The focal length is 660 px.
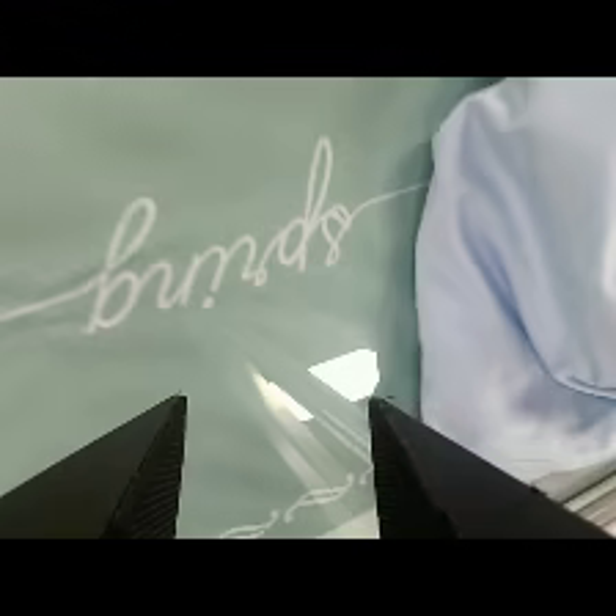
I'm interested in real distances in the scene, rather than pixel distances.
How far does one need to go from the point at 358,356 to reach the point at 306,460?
47mm

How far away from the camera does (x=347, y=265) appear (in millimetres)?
247

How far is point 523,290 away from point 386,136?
0.330 feet

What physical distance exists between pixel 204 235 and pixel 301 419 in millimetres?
83

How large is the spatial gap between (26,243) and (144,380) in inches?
2.31

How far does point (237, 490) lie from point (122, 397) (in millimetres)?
62

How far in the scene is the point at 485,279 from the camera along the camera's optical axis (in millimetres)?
282

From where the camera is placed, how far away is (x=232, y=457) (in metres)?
0.25

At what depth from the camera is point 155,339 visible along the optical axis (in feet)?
0.72

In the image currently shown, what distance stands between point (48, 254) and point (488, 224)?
174 mm

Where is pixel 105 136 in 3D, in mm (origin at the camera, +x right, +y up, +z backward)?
(-54, 54, -196)

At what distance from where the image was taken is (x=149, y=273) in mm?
212

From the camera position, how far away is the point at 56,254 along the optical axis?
19.8cm

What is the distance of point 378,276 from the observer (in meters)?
0.25

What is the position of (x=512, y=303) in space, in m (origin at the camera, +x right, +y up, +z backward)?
(0.100, 0.007, -0.293)

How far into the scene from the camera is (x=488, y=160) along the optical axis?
0.26 m

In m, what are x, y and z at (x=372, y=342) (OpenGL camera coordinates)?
(0.034, -0.009, -0.262)

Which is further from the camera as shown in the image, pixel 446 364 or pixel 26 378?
pixel 446 364

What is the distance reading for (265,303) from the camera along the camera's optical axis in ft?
0.77

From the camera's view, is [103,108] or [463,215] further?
[463,215]
